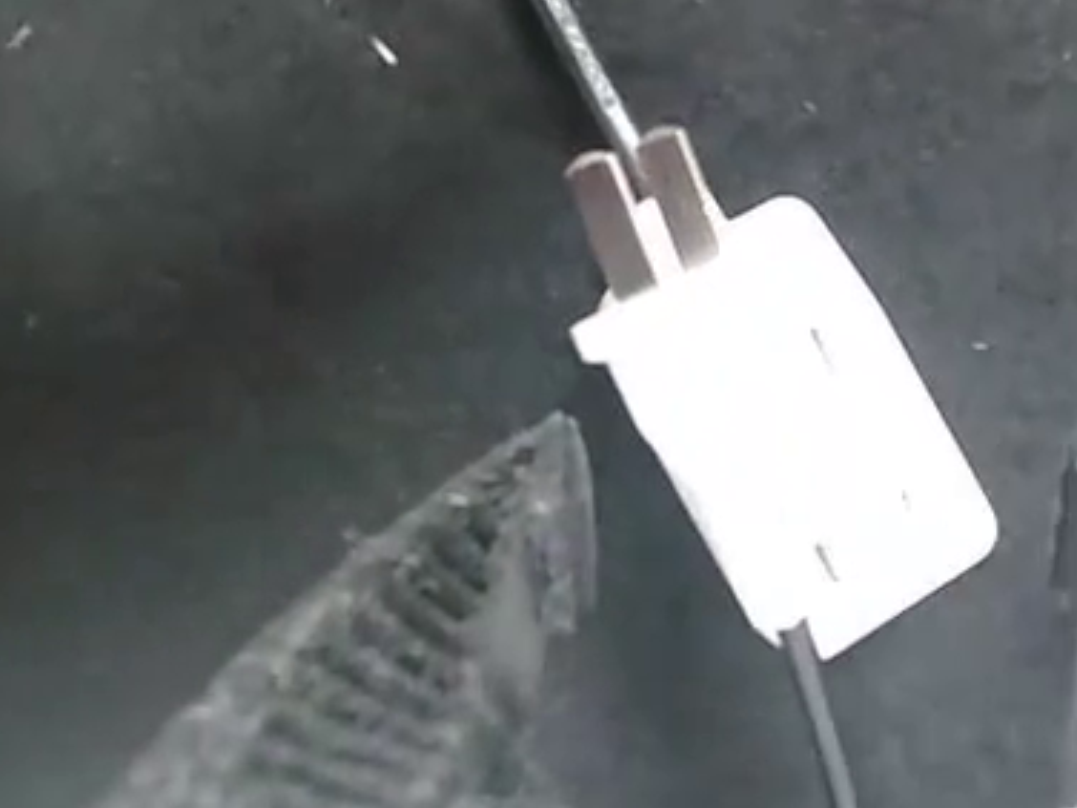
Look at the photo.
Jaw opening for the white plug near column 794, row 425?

0.032 m.

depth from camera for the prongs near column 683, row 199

0.145 m.

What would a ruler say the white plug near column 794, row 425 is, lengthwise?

0.057 m.

